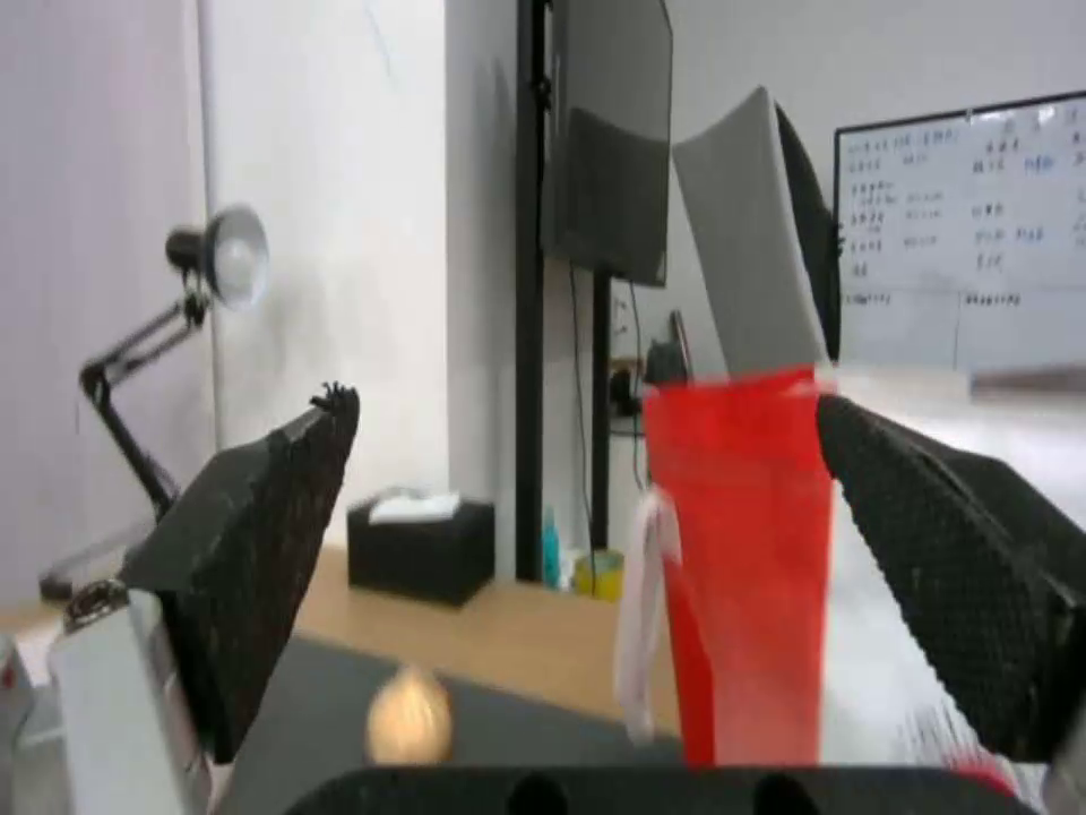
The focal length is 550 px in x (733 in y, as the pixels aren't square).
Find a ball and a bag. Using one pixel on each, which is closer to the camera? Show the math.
Ball: pixel (411, 714), depth ≈ 48.9 cm
Bag: pixel (735, 555), depth ≈ 23.6 cm
Depths: 23.6 < 48.9
Answer: bag
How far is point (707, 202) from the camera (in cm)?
172.0
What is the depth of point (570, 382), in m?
1.35
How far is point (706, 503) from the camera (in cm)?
25.2
